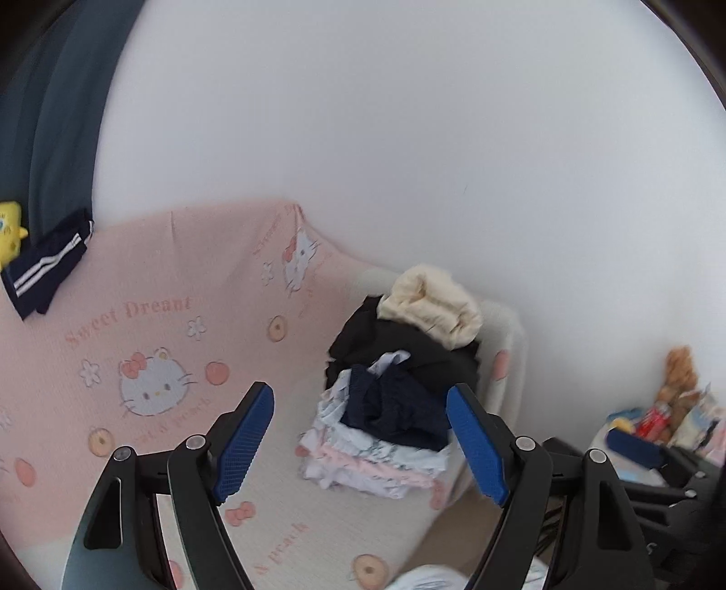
What's the camera's distance to the pink cat-print blanket at <159, 327>, in centimetres? Digits only.

54.2

Need the farther of pixel <530, 371> and pixel <565, 252> from the camera.

pixel <530, 371>

Please estimate how far pixel <565, 252> lies from the pink cat-print blanket at <159, 327>. Measure in centimetres. Digits only.

94.6

What's the depth to pixel <135, 364>, in centimetres? Digits only.

47.8

How distant is pixel <439, 417> from pixel <523, 303>, in centimetres? Digits only.

43.2

Which is farther away in this picture, pixel <564, 235> or pixel <269, 490>?

pixel <564, 235>

Tell me which of pixel <523, 303> and pixel <439, 417> sits nearer to the lens.

pixel <439, 417>

What distance separates pixel <269, 490> from pixel <530, 371>, in centimetres? Digits only.

66.4

